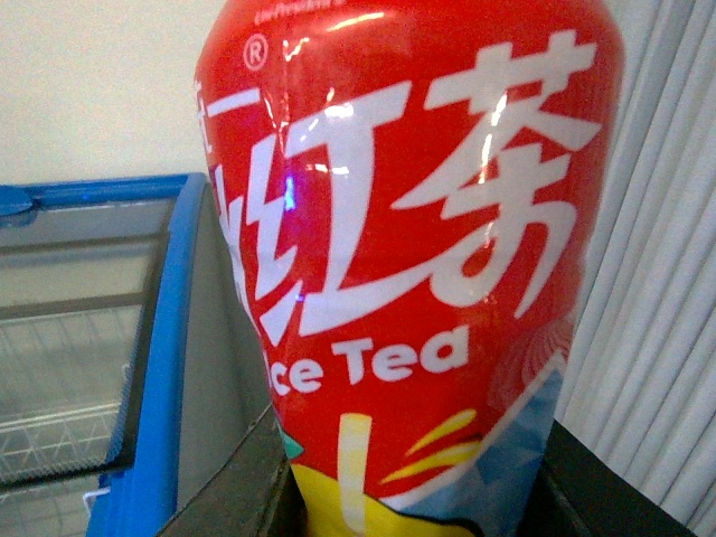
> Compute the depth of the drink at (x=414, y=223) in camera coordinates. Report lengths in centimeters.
5.5 cm
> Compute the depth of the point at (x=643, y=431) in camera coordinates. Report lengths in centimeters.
49.1 cm
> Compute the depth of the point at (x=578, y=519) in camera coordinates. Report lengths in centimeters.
6.1 cm
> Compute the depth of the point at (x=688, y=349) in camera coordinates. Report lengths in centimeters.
43.0 cm
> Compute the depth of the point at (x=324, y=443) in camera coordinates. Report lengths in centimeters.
6.3 cm
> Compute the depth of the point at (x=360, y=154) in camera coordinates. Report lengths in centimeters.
5.4 cm
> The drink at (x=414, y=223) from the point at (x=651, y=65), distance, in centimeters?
52.1 cm
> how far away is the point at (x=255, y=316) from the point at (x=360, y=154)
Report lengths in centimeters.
2.9 cm
